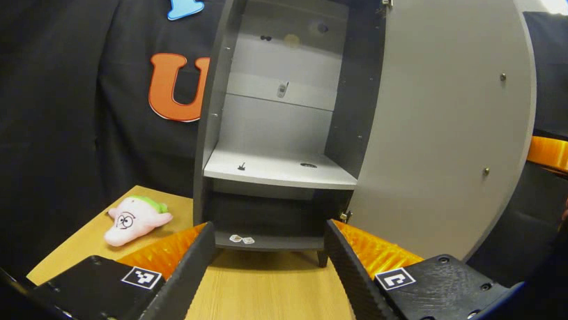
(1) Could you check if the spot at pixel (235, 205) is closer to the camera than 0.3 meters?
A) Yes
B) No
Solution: B
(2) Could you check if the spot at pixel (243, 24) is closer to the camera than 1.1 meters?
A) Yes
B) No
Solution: A
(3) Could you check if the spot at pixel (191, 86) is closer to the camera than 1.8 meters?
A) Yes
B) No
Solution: A
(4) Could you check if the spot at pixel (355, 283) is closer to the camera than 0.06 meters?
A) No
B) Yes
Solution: A
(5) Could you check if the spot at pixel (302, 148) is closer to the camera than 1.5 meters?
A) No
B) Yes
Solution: B
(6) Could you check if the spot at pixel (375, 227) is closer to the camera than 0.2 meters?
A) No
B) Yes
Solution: A
